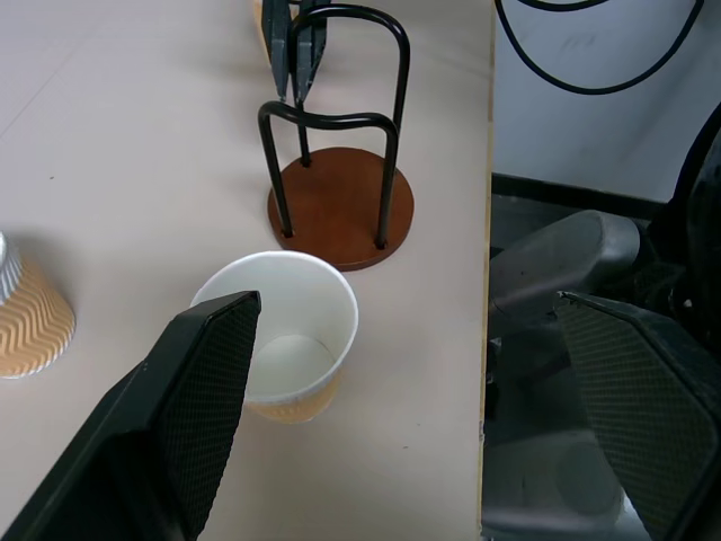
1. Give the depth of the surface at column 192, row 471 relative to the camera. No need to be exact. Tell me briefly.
I'd say 7 cm.
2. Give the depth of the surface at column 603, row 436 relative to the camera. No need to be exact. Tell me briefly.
I'd say 9 cm.
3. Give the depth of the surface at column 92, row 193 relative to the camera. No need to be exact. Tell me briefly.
I'd say 33 cm.
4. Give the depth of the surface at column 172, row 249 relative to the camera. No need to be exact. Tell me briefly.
I'd say 31 cm.
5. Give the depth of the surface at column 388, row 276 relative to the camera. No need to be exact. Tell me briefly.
I'd say 30 cm.
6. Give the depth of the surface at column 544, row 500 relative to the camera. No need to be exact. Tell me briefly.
I'd say 37 cm.
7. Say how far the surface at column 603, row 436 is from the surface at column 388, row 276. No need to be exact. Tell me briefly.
Just about 22 cm.
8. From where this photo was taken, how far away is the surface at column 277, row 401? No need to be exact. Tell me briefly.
Close to 18 cm.
